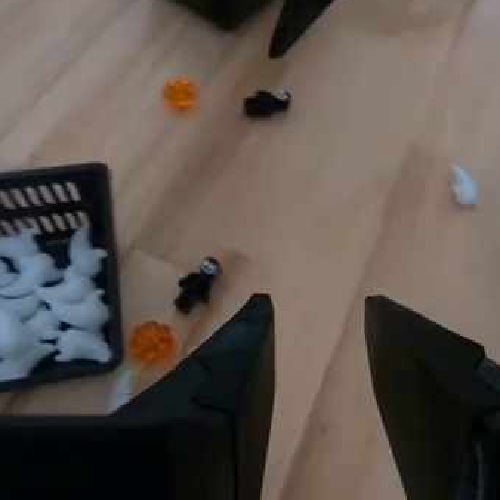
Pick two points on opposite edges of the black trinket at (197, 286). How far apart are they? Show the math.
Real span ≈ 3.3 cm
Edge pixels: (174, 305), (219, 269)
Span in the image = √((219 − 174)² + (305 − 269)²) = 58 px
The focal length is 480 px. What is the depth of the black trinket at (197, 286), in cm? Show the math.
Distance = focal length × real span ÷ span in the image = 480 × 3.3 ÷ 58 = 27.3 cm
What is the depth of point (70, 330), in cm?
25.2
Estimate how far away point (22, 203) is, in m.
0.260
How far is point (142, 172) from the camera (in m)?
0.318
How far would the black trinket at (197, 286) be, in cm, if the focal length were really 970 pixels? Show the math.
Distance = focal length × real span ÷ span in the image = 970 × 3.3 ÷ 58 = 55.2 cm
